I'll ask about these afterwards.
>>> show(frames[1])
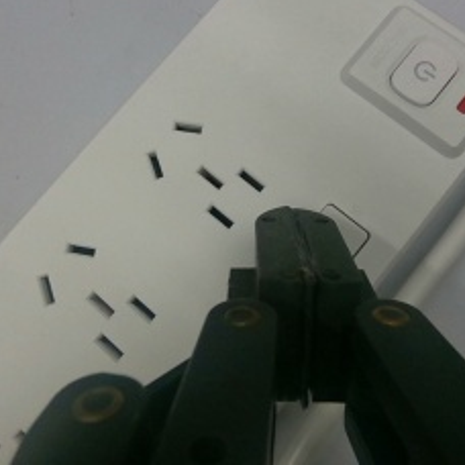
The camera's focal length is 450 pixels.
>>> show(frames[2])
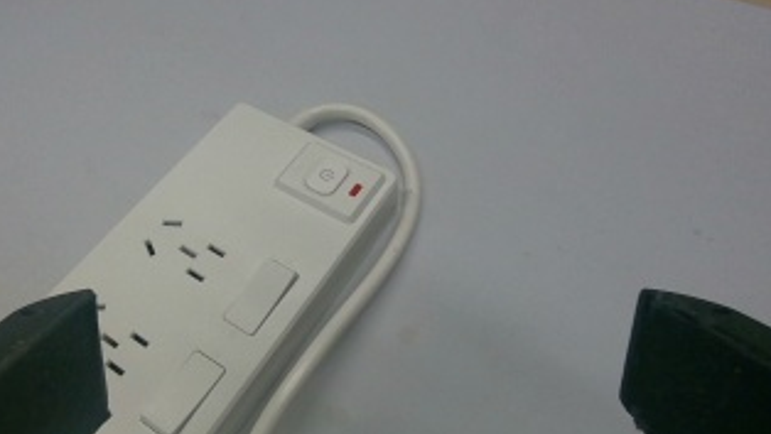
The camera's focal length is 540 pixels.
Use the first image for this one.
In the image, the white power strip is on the right.
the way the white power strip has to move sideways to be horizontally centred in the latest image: right.
